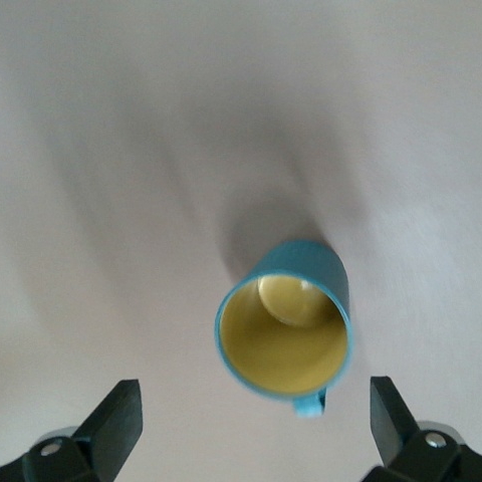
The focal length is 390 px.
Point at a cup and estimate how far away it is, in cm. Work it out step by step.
Location: (282, 326)
Opposite edges: (255, 390), (328, 247)
Apparent span = sqrt((328 - 255)**2 + (390 - 247)**2) = 161 px
Real span ~ 11.1 cm
Depth = focal length * real span / apparent span = 390 * 11.1 / 161 = 26.9 cm
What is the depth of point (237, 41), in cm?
27.7
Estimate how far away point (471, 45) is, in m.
0.251
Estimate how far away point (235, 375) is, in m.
0.231
